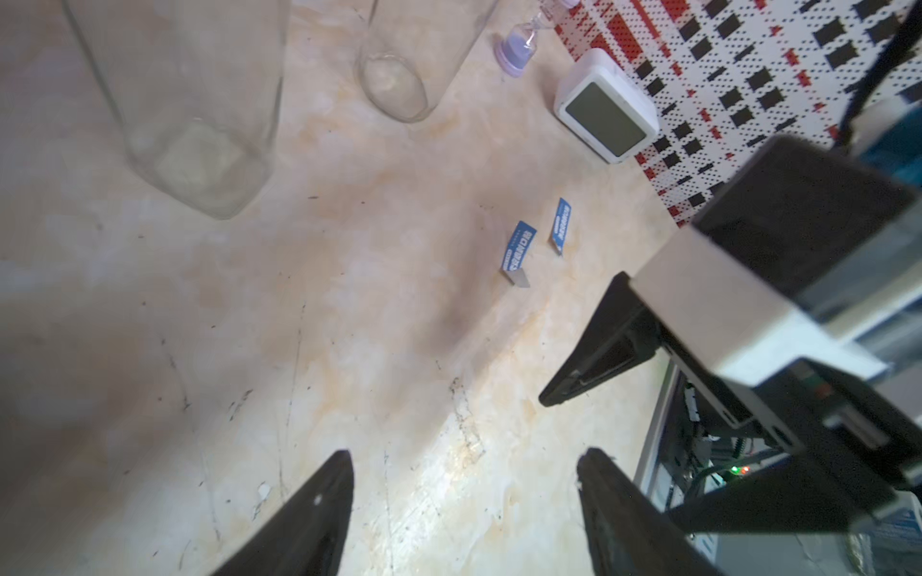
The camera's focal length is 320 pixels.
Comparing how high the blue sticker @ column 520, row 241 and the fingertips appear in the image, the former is higher.
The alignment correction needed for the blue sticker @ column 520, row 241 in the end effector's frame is 2.1 inches right and 0.9 inches down.
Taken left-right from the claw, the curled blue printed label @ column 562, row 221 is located 4.4 inches right.
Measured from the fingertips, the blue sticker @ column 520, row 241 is 9.9 inches away.
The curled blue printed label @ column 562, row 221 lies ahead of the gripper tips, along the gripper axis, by 12.1 inches.
